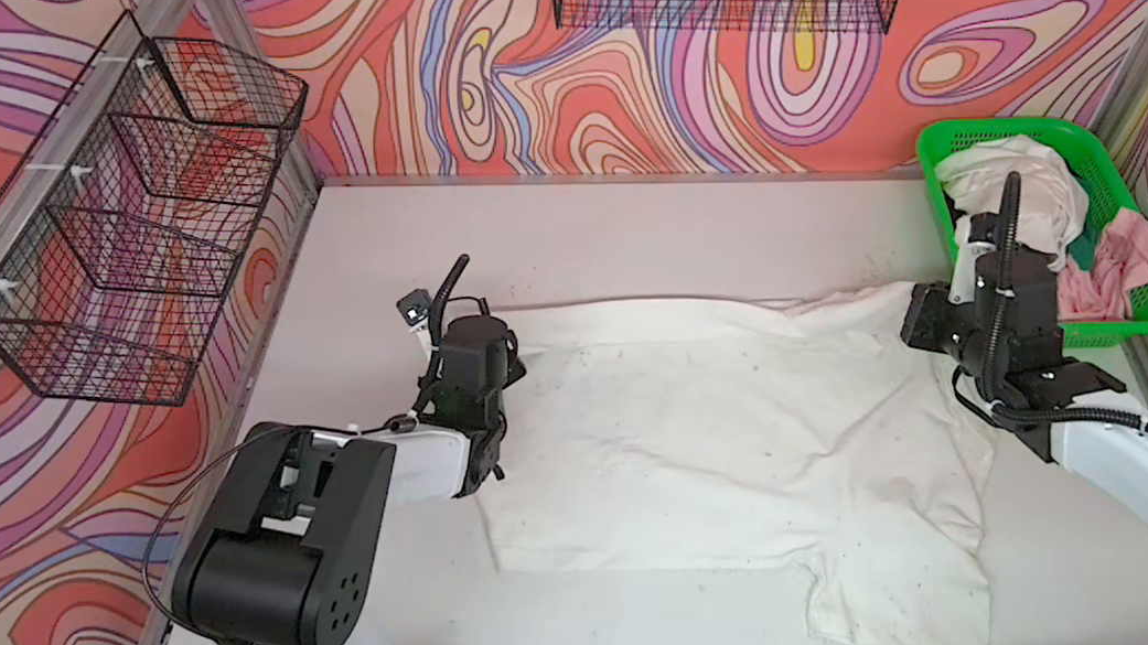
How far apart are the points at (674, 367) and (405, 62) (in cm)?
56.3
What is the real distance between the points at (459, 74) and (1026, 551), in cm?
93.1
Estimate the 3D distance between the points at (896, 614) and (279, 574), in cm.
61.5
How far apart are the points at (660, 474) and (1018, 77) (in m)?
0.758
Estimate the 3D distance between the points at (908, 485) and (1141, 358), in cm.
40.0
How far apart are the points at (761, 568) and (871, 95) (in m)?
0.682
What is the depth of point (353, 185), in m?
1.275
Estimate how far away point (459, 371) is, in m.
0.749
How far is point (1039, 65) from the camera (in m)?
1.143
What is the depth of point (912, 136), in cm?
118.9
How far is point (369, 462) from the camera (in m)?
0.500
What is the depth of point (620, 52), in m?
1.125
